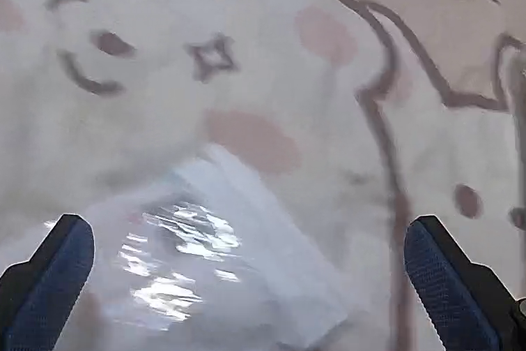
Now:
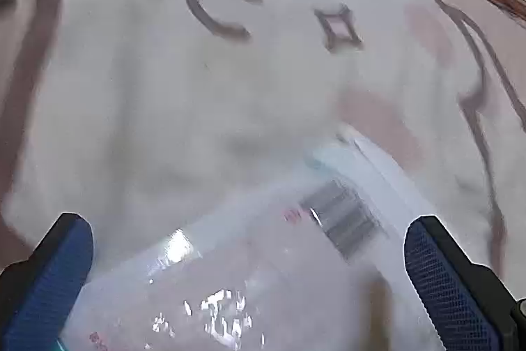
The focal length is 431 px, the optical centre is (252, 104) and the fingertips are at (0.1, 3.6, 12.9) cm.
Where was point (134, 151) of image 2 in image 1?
[28, 195]
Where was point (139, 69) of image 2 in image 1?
[31, 134]
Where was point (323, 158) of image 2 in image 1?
[183, 178]
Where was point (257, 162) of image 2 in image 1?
[122, 190]
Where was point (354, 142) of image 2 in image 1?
[215, 157]
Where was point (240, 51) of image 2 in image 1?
[112, 103]
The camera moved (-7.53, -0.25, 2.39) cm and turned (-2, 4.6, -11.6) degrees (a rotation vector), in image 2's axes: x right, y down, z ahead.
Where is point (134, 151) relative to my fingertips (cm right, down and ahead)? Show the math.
Match in image 1: (28, 195)
Lens distortion: too large to triangulate
Estimated depth ~ 13.0 cm
Right of the camera = (x - centre x) * depth / focal length = (134 - 252) * 13.0 / 431 = -3.6 cm
Down from the camera = (y - centre y) * depth / focal length = (151 - 104) * 13.0 / 431 = 1.4 cm
From the fingertips = (right, down, depth) - fingertips = (-3.6, 1.4, 13.0) - (0.1, 3.6, 12.9) = (-3.7, -2.2, 0.1) cm
Between the fingers? no
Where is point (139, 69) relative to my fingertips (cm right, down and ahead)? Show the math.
Match in image 1: (31, 134)
Lens distortion: too large to triangulate
Estimated depth ~ 14.5 cm
Right of the camera = (x - centre x) * depth / focal length = (139 - 252) * 14.5 / 431 = -3.8 cm
Down from the camera = (y - centre y) * depth / focal length = (69 - 104) * 14.5 / 431 = -1.2 cm
From the fingertips = (right, down, depth) - fingertips = (-3.8, -1.2, 14.5) - (0.1, 3.6, 12.9) = (-3.9, -4.8, 1.6) cm
Between the fingers? no
